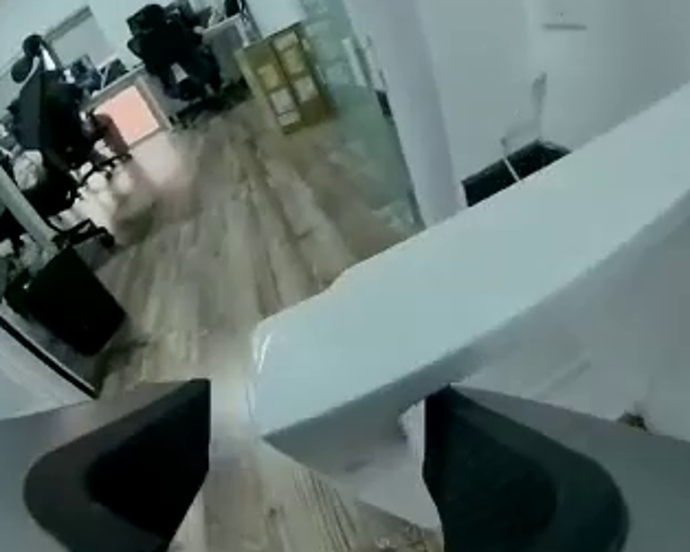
**Please compare pixel 95,84 and pixel 431,218 and say which is nearer to the camera.**
pixel 431,218

**Please compare pixel 119,221 and pixel 99,236 and say which is nearer to the camera.**
pixel 99,236

**Please compare pixel 141,207 and pixel 365,192 and say which is nearer to the camera.**
pixel 365,192

**Tell me the distance from the viewpoint to pixel 247,12.**
8.2ft

